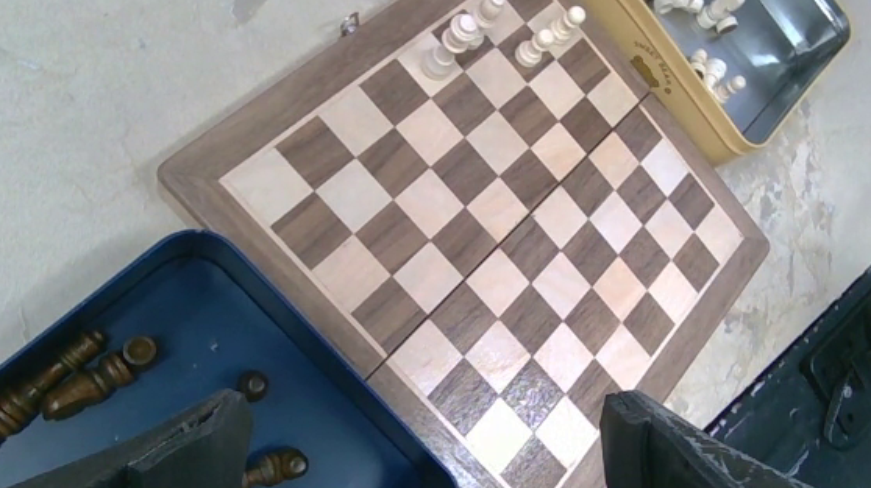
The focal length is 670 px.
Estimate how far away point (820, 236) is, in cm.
54.4
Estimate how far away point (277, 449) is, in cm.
33.4
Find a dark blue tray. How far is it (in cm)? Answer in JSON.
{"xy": [189, 298], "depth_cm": 33.0}
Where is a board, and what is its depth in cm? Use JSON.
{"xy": [489, 217], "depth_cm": 38.7}
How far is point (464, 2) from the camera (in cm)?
40.9
